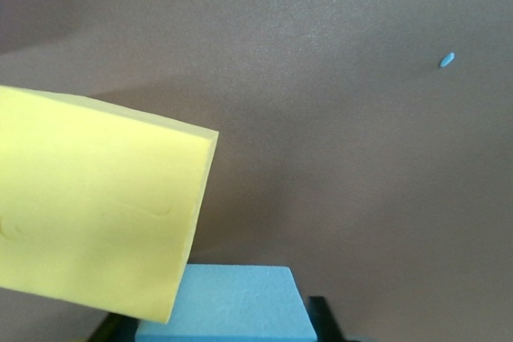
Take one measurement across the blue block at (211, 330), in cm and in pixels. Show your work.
Real size ≈ 6.0 cm
Endpoints: (137, 330), (314, 330)
Size in the image = 314 - 137 = 177 px
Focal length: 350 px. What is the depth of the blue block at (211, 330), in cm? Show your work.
Depth = focal length × real size / size in the image = 350 × 6.0 / 177 = 11.9 cm
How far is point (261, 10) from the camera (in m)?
0.15
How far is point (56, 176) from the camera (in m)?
0.10
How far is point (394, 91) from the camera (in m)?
0.16
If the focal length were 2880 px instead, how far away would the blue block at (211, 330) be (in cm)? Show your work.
Depth = focal length × real size / size in the image = 2880 × 6.0 / 177 = 97.6 cm
